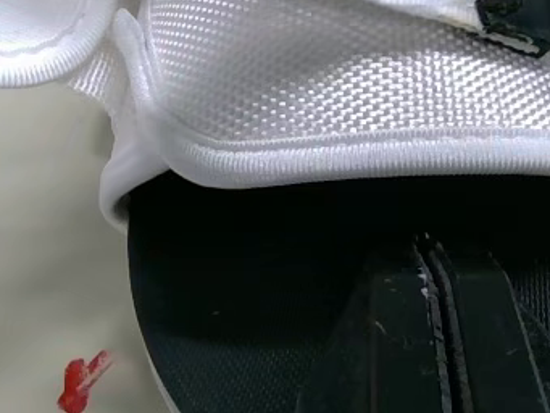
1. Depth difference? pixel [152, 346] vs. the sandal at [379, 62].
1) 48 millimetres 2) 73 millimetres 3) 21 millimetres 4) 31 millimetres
4) 31 millimetres
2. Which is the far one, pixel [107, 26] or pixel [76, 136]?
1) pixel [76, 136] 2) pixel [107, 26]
1) pixel [76, 136]
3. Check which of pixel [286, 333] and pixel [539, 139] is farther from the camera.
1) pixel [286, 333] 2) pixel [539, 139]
1) pixel [286, 333]
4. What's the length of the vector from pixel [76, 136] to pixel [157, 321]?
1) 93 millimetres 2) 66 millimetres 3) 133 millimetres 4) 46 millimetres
1) 93 millimetres
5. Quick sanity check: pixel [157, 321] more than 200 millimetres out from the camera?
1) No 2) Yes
1) No
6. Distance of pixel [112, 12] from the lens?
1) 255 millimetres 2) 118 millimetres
2) 118 millimetres
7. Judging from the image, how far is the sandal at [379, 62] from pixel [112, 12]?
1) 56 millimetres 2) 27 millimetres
1) 56 millimetres
